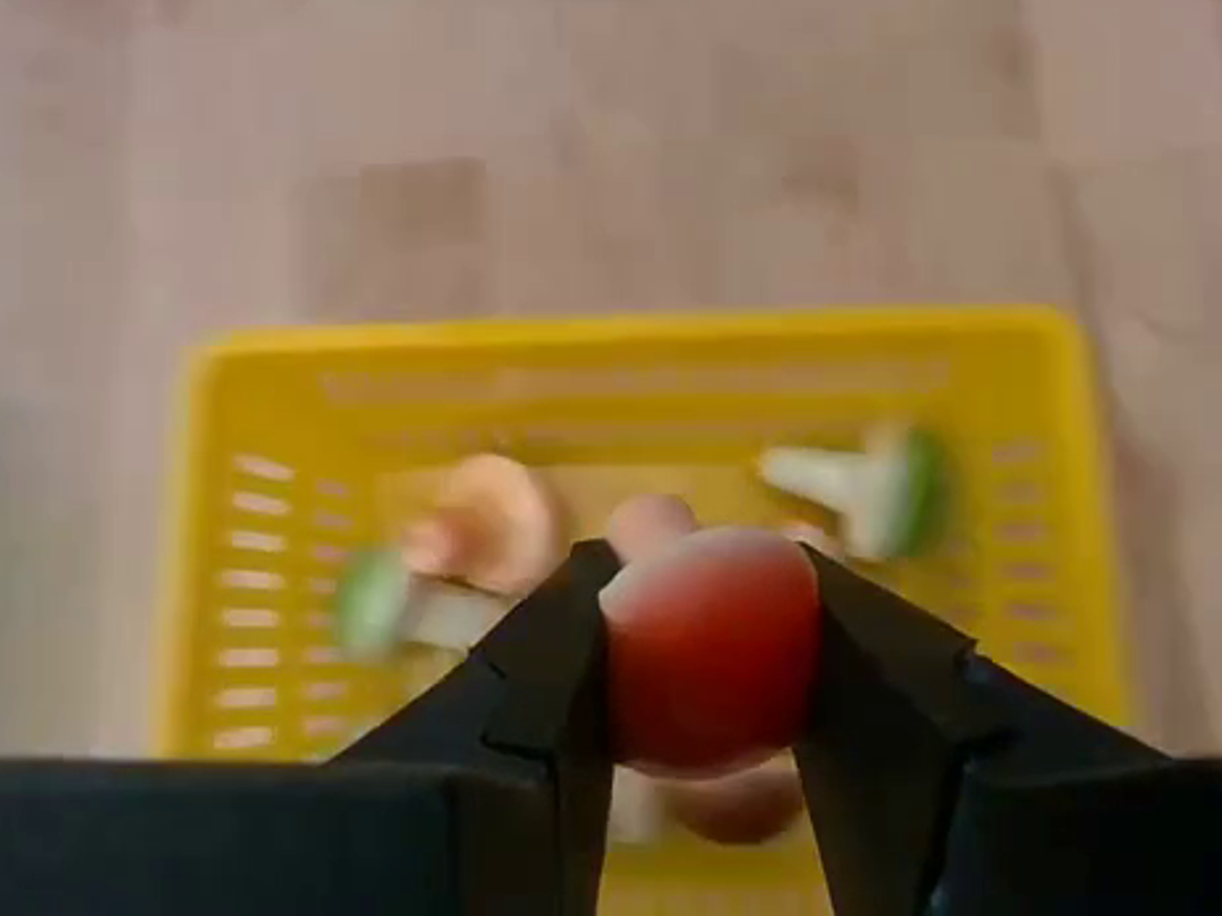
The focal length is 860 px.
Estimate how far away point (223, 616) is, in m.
0.148
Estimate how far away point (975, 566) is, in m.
0.164
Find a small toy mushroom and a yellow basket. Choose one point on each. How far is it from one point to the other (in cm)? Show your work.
Small toy mushroom: at (872, 484), depth: about 16.4 cm
Yellow basket: at (640, 405), depth: about 16.8 cm
Offset across the image: about 4.7 cm
Depth offset = 16.8 - 16.4 = 0.4 cm
Distance = sqrt(offset across the image^2 + depth offset^2) = sqrt(4.7^2 + 0.4^2) = 4.7 cm
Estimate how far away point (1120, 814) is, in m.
0.043
